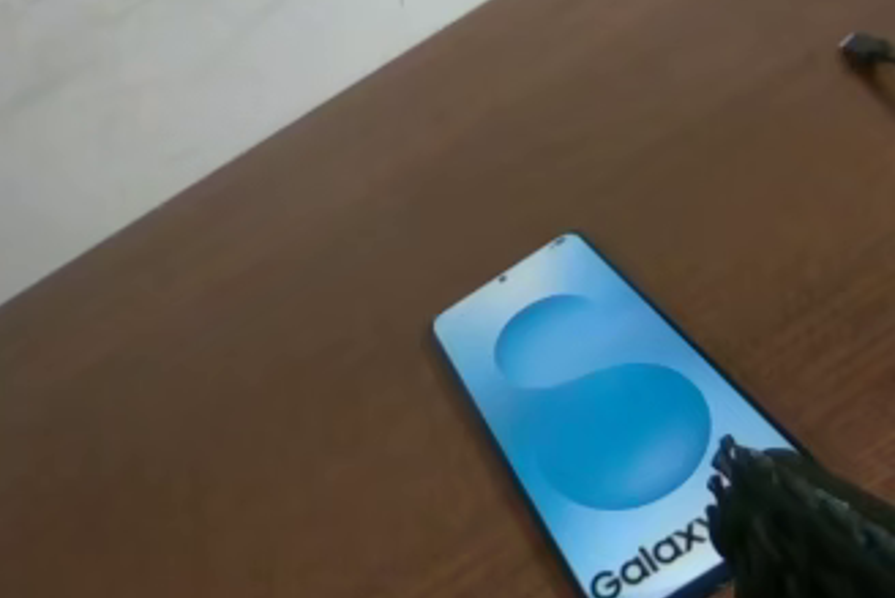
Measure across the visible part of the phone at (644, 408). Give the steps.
True size: about 7.4 cm
Edges: (523, 487), (713, 364)
Size in pixels = sqrt((713 - 523)^2 + (487 - 364)^2) = 226 px
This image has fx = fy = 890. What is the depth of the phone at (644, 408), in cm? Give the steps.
Distance from the camera = focal length * true size / size in pixels = 890 * 7.4 / 226 = 29.1 cm
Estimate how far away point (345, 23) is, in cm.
62.5
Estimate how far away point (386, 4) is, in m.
0.626
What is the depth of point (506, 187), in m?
0.444
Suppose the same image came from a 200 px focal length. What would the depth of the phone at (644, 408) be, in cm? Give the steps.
Distance from the camera = focal length * true size / size in pixels = 200 * 7.4 / 226 = 6.5 cm
